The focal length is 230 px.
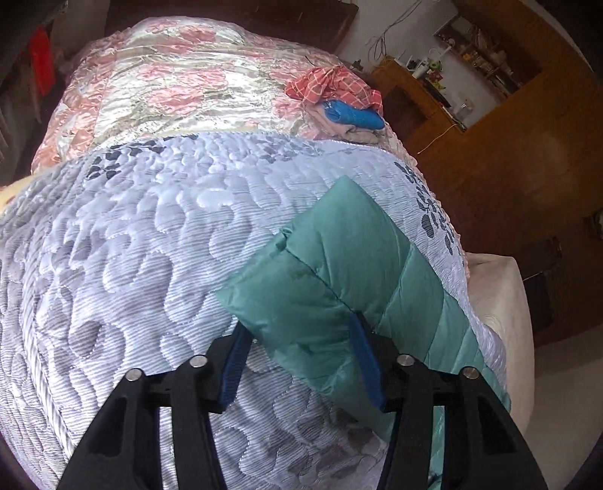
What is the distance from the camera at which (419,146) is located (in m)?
1.703

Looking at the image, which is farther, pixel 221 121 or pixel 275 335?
pixel 221 121

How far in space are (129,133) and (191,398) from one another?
2.380ft

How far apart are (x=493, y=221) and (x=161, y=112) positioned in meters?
2.128

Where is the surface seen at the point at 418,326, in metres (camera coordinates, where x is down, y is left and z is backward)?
(0.047, -0.078, -0.134)

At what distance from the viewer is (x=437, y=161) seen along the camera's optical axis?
1.616 metres

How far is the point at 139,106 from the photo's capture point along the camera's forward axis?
0.491 m

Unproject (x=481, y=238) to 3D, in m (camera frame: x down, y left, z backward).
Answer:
(-0.147, -1.471, -1.464)

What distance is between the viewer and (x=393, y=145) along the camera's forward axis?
104.3 centimetres

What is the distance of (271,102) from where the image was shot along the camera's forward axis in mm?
733

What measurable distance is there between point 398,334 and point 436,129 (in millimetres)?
2099

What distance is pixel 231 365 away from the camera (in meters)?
0.075

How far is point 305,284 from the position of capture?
110mm

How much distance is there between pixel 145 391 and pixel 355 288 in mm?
107

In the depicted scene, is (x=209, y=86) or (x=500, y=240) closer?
(x=209, y=86)

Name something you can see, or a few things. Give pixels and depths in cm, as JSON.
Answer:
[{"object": "sleeve", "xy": [339, 279], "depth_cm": 11.5}]

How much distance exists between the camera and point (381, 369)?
0.233 ft
